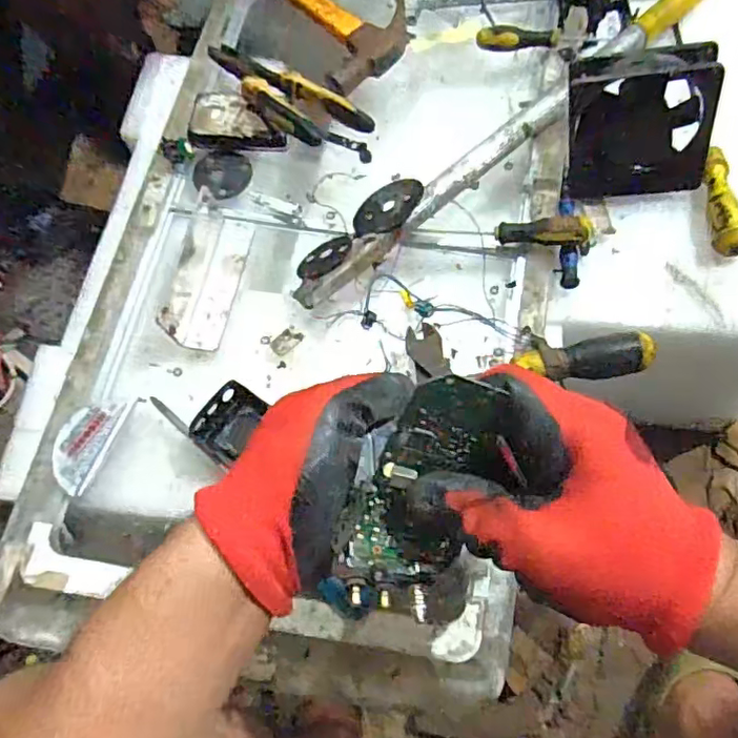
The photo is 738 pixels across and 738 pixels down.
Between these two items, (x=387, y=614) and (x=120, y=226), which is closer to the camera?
(x=387, y=614)

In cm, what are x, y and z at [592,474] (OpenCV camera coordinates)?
(8.7, 4.1, 22.5)

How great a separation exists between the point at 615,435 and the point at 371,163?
448 millimetres

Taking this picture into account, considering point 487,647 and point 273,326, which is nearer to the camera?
point 487,647

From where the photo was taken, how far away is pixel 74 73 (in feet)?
3.326

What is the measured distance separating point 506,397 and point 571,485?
1.68 inches

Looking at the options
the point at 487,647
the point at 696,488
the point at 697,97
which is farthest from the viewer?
the point at 696,488

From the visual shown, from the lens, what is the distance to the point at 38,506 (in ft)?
1.699

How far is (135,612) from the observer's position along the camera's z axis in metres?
0.251

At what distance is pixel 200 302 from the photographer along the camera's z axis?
0.552 m

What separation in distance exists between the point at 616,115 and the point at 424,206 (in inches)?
7.18

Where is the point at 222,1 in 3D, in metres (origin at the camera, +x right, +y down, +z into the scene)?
(-0.157, -0.405, 0.700)

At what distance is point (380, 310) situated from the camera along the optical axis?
528 mm

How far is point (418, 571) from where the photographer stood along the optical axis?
27.7 centimetres

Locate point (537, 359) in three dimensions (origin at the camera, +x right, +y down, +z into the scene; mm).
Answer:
(138, -8, 477)

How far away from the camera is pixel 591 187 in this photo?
1.802ft

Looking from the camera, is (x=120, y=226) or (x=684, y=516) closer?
(x=684, y=516)

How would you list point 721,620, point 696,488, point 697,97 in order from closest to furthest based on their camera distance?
point 721,620 < point 697,97 < point 696,488

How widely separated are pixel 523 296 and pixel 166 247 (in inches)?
13.23

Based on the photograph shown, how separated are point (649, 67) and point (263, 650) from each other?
1.778ft

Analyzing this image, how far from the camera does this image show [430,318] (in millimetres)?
526

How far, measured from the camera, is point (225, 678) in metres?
0.263

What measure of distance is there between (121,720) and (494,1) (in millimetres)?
711
